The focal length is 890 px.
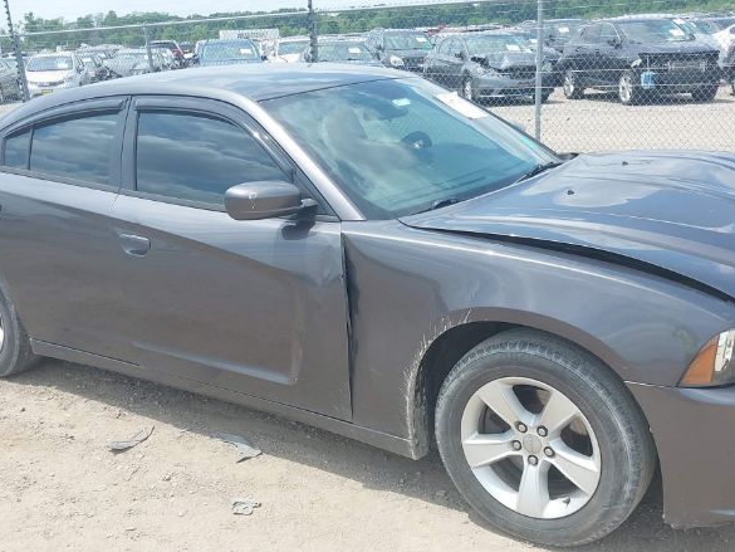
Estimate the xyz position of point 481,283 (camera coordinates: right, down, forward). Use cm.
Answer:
(39, 3, 302)

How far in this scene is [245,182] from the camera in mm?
3601

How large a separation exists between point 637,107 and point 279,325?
1318 cm

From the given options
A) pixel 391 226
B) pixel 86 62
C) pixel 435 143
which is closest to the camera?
pixel 391 226

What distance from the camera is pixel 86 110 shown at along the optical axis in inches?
170

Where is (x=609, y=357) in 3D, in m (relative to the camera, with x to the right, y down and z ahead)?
(0.76, 0.26, 2.76)

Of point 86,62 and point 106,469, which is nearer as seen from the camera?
point 106,469

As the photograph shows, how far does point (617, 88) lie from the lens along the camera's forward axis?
16422 millimetres

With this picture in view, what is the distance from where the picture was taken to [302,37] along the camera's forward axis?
23274 millimetres

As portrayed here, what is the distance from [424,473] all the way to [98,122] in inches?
87.3

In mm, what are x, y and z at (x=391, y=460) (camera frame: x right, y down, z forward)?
(104, 802, 3837)

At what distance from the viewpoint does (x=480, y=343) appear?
3094 mm

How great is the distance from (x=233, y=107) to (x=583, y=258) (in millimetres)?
1666

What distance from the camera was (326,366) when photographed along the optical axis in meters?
3.45

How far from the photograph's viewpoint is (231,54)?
1927 cm

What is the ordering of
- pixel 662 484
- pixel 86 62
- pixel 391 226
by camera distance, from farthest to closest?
pixel 86 62, pixel 391 226, pixel 662 484

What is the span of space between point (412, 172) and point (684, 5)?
49.8 ft

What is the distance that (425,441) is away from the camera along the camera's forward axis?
3.36 meters

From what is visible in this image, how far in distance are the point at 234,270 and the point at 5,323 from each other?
72.3 inches

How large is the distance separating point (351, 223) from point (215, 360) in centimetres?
92

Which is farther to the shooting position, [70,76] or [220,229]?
[70,76]

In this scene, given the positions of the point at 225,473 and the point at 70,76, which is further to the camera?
the point at 70,76

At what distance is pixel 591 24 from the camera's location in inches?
664
